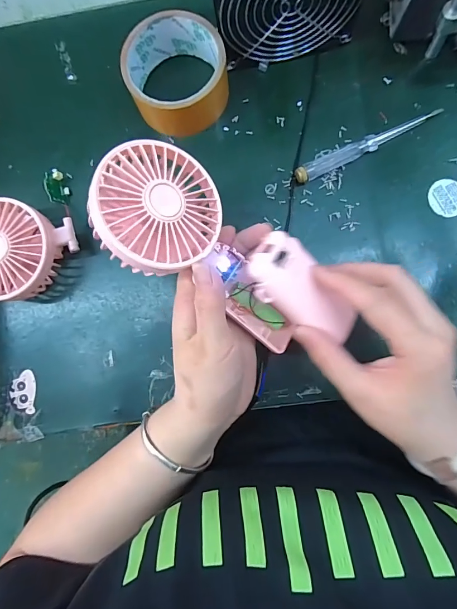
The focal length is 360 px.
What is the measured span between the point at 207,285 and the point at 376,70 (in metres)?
0.272

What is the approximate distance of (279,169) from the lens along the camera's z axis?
1.103 feet

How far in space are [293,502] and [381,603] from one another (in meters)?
0.064

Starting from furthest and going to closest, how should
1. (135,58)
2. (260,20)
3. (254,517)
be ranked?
(135,58) > (260,20) > (254,517)

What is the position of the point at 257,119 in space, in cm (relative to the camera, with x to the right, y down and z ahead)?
(2.7, -17.7, 34.0)

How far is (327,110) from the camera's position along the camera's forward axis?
335mm

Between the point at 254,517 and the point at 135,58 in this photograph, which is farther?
the point at 135,58

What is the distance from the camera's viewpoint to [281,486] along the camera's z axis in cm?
25.1

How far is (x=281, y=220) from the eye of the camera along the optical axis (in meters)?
0.334

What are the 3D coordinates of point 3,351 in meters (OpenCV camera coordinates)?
(-0.217, 0.045, 0.348)

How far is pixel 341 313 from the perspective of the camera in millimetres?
265

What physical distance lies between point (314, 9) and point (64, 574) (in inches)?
18.54

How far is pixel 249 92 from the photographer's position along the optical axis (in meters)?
0.340

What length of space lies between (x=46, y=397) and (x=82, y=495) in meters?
0.098

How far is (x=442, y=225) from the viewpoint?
32.3cm

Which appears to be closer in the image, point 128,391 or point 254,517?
point 254,517

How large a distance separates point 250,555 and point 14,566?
20.6cm

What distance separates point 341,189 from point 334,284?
13.2 centimetres

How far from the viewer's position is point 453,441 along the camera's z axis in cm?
24.7

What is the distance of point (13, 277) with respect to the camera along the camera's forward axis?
306 mm

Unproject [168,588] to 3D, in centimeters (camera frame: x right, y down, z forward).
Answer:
(-3.2, 15.0, 19.8)

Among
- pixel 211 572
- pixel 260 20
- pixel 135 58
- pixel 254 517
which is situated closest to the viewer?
pixel 211 572

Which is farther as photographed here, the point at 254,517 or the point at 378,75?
the point at 378,75
